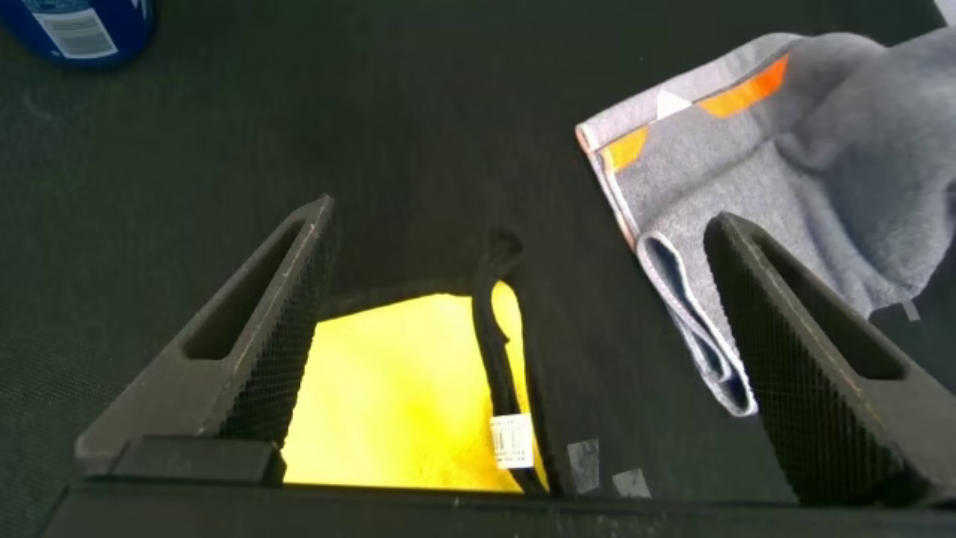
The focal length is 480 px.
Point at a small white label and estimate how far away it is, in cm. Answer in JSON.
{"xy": [513, 431], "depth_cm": 22.5}
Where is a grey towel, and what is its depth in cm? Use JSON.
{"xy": [795, 136], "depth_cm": 37.7}
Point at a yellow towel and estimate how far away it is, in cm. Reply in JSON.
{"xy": [390, 428], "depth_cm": 22.6}
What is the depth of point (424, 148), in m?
0.303
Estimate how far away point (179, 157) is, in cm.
25.8
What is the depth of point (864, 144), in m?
0.328
